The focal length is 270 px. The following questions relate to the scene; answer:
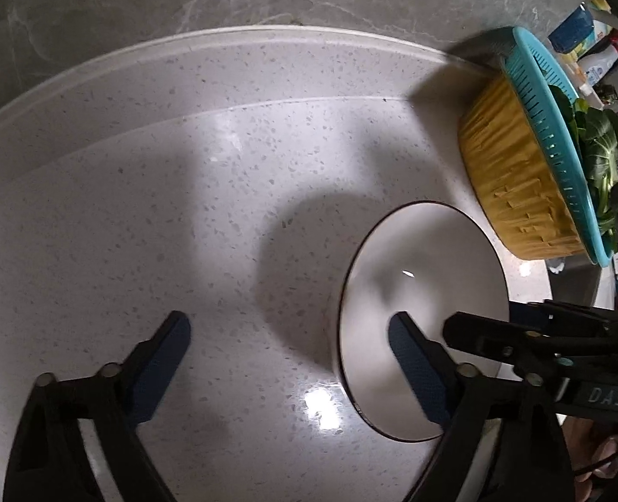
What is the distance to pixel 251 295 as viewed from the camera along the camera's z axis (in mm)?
161

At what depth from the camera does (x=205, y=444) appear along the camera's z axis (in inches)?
5.07

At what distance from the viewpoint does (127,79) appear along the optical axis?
11.8cm

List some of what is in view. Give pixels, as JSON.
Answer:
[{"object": "grey marbled wall", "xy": [125, 3]}, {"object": "bowl", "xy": [422, 275]}, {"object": "yellow basket", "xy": [518, 172]}]

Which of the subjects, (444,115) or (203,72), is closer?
(203,72)

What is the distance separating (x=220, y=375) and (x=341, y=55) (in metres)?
0.251

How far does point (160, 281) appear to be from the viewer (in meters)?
0.147

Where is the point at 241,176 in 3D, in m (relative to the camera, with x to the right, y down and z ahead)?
(-0.047, -0.052, 0.179)

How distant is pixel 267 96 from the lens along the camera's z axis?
197mm

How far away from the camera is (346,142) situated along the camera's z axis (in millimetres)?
217

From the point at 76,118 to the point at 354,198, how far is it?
0.735ft

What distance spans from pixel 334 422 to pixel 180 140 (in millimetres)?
232

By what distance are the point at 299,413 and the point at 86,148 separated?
10.06 inches

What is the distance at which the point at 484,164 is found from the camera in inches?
9.35

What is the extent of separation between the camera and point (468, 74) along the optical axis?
0.232 m

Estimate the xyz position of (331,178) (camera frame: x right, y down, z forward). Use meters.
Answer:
(0.017, -0.055, 0.201)

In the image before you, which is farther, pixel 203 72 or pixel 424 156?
pixel 424 156

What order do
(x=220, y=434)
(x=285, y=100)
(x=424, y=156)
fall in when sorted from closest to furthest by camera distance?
(x=220, y=434)
(x=285, y=100)
(x=424, y=156)
